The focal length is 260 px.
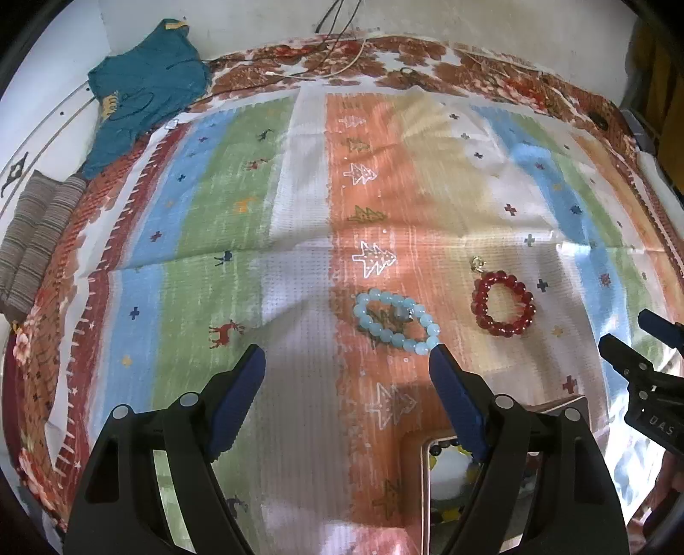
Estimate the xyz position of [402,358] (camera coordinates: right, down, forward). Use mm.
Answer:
(47, 64, 211)

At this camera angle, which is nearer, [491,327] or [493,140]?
[491,327]

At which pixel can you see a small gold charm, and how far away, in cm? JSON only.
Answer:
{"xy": [478, 263], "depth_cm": 25.1}

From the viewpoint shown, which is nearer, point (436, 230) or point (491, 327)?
point (491, 327)

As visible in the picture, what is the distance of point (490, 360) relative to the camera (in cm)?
20.6

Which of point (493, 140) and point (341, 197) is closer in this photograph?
point (341, 197)

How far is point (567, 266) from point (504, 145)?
252 mm

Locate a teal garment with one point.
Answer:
[141, 85]

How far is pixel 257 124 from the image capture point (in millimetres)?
384

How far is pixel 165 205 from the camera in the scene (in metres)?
0.303

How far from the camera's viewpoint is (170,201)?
1.004 feet

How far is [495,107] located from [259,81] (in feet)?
1.899

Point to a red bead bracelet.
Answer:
(503,305)

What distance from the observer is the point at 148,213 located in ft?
0.983

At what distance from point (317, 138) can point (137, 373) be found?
0.386 m

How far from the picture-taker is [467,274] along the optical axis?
0.247 meters

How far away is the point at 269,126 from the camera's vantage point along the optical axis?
1.234 feet

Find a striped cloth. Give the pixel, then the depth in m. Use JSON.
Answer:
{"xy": [299, 239], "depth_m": 0.255}

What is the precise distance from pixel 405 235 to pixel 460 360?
0.132 m

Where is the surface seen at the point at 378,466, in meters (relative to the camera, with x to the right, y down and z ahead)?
(0.024, 0.142, 0.164)

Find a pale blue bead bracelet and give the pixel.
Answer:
(395, 321)

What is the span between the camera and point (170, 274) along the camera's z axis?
0.794ft
